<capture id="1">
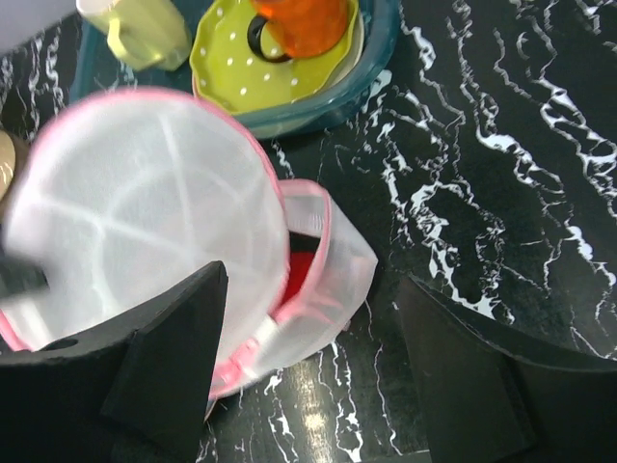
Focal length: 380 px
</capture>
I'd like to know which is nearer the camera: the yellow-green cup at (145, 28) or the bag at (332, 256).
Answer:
bag
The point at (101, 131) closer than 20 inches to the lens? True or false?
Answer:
True
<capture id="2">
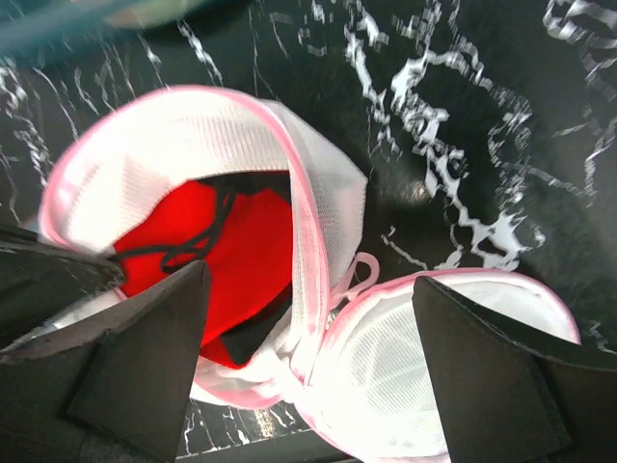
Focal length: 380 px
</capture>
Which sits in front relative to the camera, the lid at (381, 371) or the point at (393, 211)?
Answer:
lid at (381, 371)
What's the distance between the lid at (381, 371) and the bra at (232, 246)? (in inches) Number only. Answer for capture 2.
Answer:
4.3
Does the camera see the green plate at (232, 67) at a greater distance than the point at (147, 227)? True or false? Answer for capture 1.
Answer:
True
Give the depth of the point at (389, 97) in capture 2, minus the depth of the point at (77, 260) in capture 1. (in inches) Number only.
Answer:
3.1
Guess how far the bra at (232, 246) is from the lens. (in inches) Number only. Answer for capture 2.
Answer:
8.4
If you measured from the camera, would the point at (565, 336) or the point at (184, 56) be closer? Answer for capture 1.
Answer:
point at (565, 336)
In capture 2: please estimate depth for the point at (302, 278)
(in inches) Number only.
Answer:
7.0
